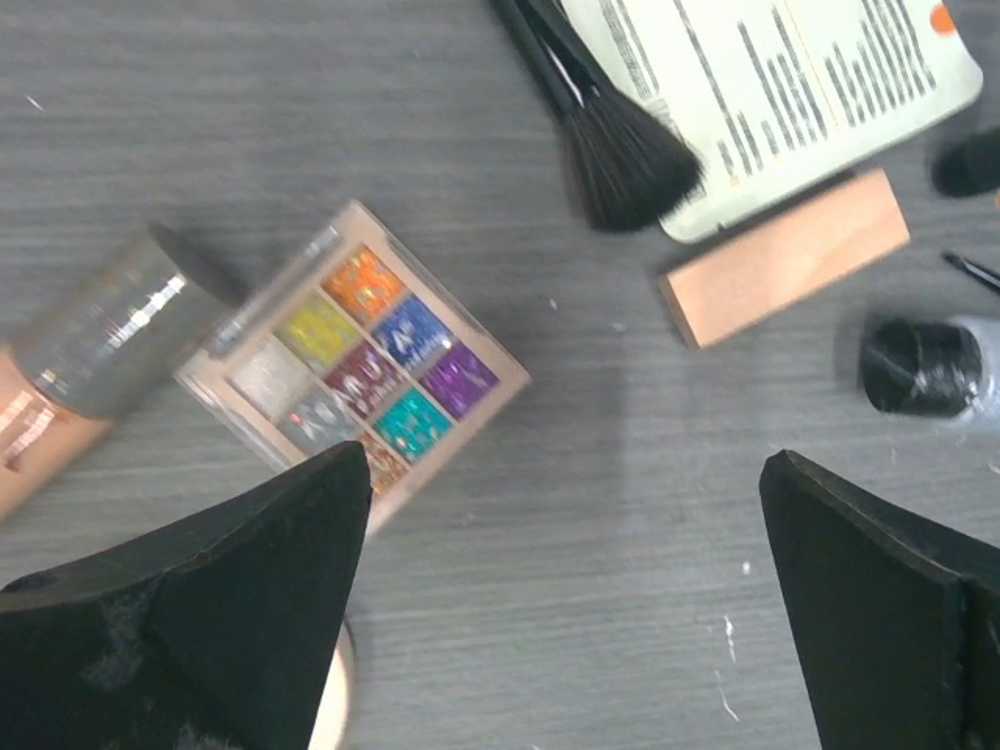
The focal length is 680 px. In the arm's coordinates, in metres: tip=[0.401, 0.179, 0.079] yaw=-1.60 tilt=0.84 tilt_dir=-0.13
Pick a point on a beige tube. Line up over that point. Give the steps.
Beige tube: pixel (7, 430)
Going straight down, the gripper lands at: (543, 432)
Error right in the image ≈ -0.134 m
Error up in the image ≈ 0.005 m
Image right, in the arm's axes = (cos(yaw), sin(yaw)) = (cos(-1.60), sin(-1.60)) = (-0.029, -1.000)
Image up, in the arm's axes = (-sin(yaw), cos(yaw)) = (1.000, -0.029)
Move = error right × image right + error up × image up = -0.134 × (-0.029, -1.000) + 0.005 × (1.000, -0.029) = (0.009, 0.134) m
New position = tip + move = (0.401, 0.179) + (0.009, 0.134) = (0.410, 0.313) m
Length of the move = √(0.009² + 0.134²) = 0.134 m
Already lined up (within 0.02 m)? 0.134 ≥ 0.02, so no
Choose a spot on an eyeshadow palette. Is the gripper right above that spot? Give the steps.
Eyeshadow palette: pixel (360, 353)
Going straight down, the gripper lands at: (543, 432)
Error right in the image ≈ -0.054 m
Error up in the image ≈ 0.024 m
Image right, in the arm's axes = (cos(yaw), sin(yaw)) = (cos(-1.60), sin(-1.60)) = (-0.029, -1.000)
Image up, in the arm's axes = (-sin(yaw), cos(yaw)) = (1.000, -0.029)
Move = error right × image right + error up × image up = -0.054 × (-0.029, -1.000) + 0.024 × (1.000, -0.029) = (0.026, 0.053) m
New position = tip + move = (0.401, 0.179) + (0.026, 0.053) = (0.427, 0.232) m
Length of the move = √(0.026² + 0.053²) = 0.059 m
Lined up (within 0.02 m)? 0.059 ≥ 0.02, so no
